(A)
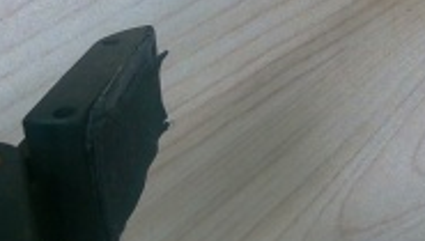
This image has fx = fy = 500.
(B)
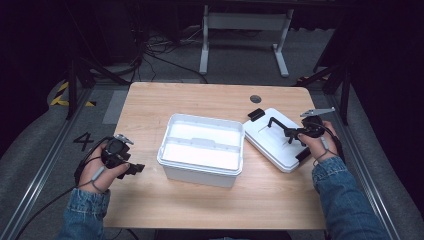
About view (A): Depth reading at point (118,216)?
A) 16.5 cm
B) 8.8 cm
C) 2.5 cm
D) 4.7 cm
B) 8.8 cm

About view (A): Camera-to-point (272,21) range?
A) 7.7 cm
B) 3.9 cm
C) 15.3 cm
C) 15.3 cm

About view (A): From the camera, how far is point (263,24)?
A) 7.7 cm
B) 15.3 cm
B) 15.3 cm

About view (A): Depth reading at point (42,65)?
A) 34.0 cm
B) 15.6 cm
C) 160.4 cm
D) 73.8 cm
B) 15.6 cm

